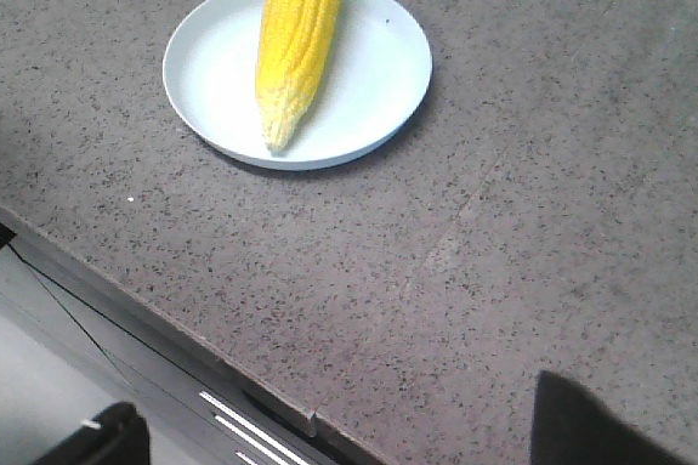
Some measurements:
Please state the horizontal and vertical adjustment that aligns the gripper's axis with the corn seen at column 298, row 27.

The offset is 0.029 meters to the left and 0.086 meters up.

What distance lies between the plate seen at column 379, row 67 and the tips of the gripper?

It's 0.368 meters.

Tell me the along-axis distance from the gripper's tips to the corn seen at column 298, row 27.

0.324 meters forward.

